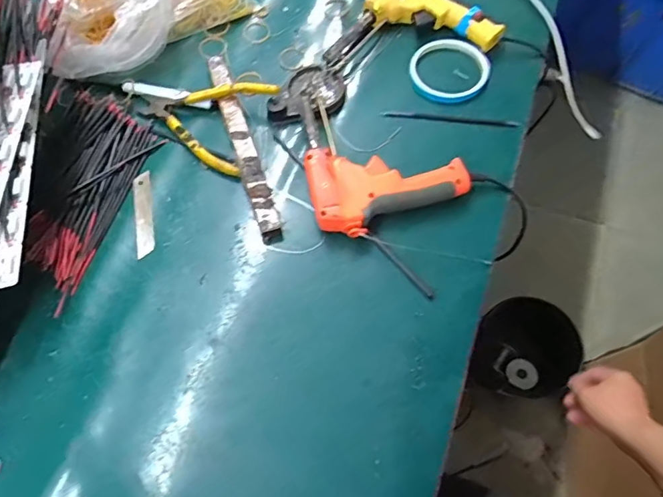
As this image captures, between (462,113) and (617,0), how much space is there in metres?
1.009

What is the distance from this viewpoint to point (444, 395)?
0.423 metres

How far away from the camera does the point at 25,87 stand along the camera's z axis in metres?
0.406

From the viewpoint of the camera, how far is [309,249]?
0.474m

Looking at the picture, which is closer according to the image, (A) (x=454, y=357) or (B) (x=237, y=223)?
(A) (x=454, y=357)

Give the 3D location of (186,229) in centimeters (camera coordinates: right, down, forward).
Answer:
(-14.5, -1.9, 48.0)

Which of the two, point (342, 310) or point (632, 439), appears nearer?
point (342, 310)

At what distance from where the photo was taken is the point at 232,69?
565mm

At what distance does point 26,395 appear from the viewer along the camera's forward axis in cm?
41.1

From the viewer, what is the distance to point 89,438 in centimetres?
39.9

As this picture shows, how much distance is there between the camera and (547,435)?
3.520 feet

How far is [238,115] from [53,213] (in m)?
0.213

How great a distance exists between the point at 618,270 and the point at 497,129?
991 millimetres

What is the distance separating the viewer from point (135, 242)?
0.473 m

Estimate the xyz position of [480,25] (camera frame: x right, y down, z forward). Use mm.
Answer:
(162, -243, 550)

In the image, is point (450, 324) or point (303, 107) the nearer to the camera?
point (450, 324)

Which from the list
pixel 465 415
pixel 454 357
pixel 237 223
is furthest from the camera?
pixel 465 415

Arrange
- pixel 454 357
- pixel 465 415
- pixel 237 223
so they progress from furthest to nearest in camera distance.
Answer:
pixel 465 415, pixel 237 223, pixel 454 357

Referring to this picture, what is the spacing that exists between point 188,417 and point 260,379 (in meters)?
0.070

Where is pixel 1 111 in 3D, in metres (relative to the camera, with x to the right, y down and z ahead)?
(-0.281, -0.117, 0.398)

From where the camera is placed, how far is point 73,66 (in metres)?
0.512

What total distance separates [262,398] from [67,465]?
171 mm

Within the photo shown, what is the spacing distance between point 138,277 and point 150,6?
280mm
